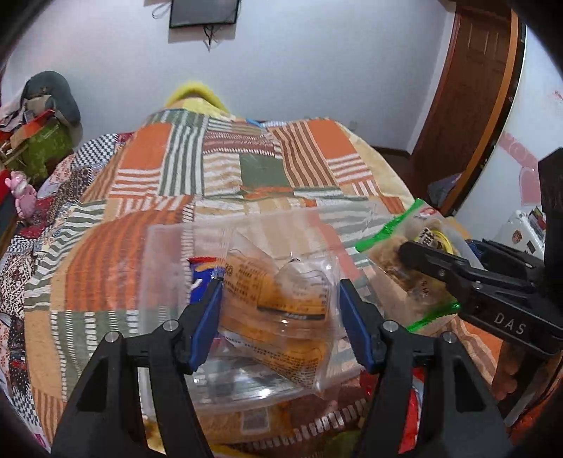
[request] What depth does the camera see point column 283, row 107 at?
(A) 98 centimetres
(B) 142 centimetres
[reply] B
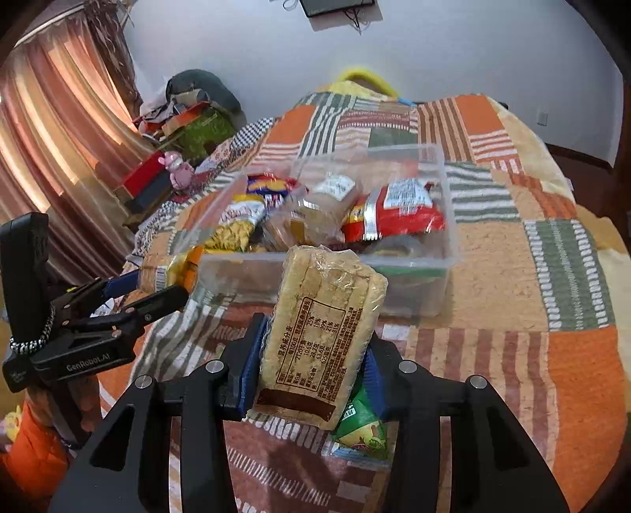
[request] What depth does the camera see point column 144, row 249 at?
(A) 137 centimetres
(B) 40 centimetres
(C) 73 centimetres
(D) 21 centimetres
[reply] C
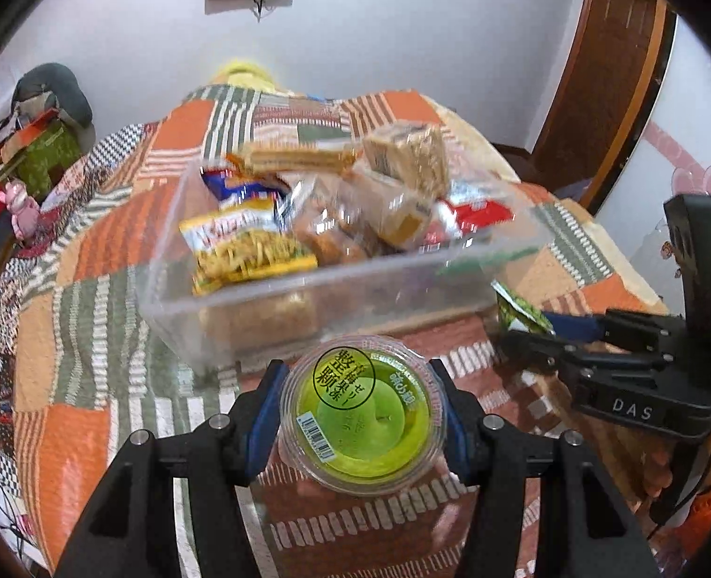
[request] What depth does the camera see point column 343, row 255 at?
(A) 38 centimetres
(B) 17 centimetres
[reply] B
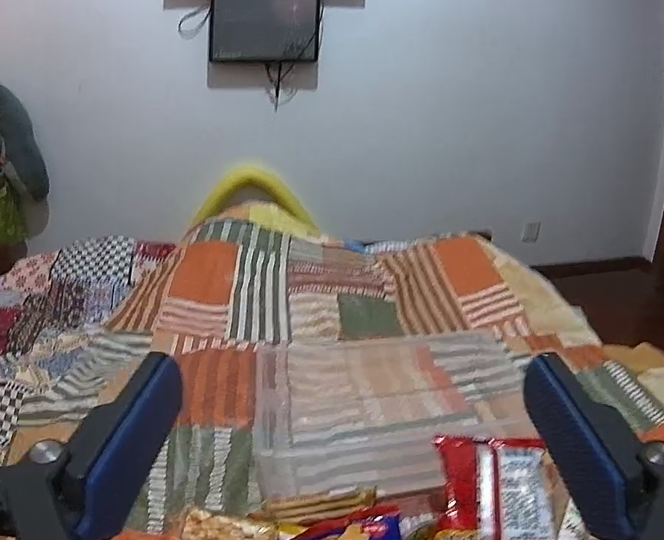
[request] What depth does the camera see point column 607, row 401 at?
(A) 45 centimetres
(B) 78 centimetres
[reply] A
